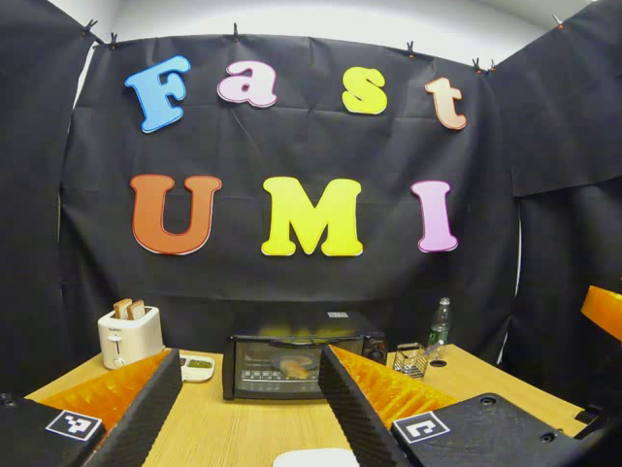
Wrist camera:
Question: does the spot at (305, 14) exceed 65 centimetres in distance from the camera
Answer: yes

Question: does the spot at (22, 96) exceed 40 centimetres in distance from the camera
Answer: yes

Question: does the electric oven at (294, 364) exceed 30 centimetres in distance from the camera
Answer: yes

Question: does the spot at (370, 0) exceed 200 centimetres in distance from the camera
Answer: no

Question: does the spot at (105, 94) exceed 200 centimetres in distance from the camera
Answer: no

